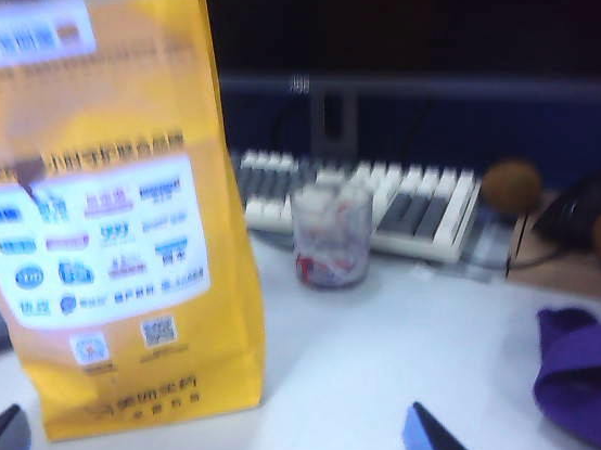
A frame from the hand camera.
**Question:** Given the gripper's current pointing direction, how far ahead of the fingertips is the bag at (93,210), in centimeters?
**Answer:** 16.0cm

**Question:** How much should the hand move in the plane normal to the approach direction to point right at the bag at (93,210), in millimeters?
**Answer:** left by 84mm and down by 50mm

